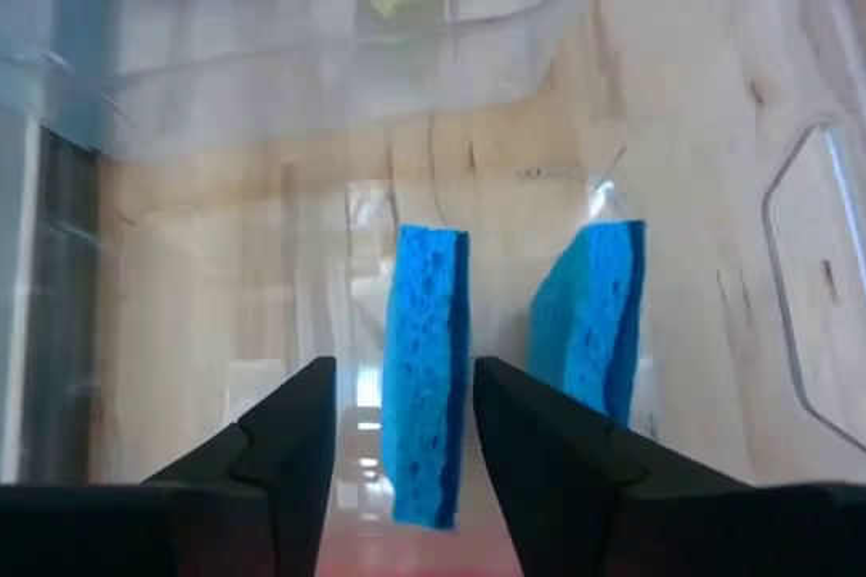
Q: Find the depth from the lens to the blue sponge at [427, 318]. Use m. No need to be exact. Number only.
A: 0.11
